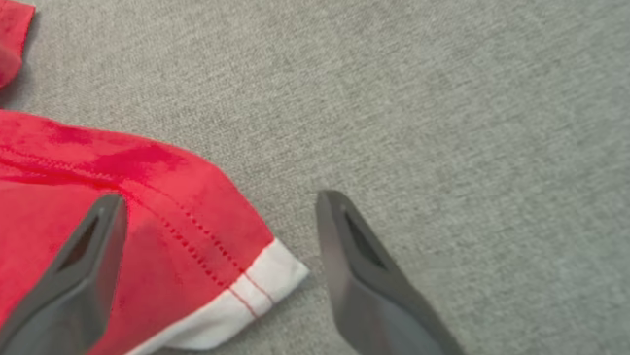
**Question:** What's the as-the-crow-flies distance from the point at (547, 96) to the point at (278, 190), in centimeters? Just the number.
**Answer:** 7.1

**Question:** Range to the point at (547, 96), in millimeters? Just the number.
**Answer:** 135

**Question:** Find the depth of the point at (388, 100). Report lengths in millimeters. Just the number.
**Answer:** 142

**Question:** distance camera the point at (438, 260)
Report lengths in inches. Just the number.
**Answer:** 4.8

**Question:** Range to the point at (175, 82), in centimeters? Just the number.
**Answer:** 16.0

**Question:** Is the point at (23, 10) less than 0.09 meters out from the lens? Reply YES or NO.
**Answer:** NO

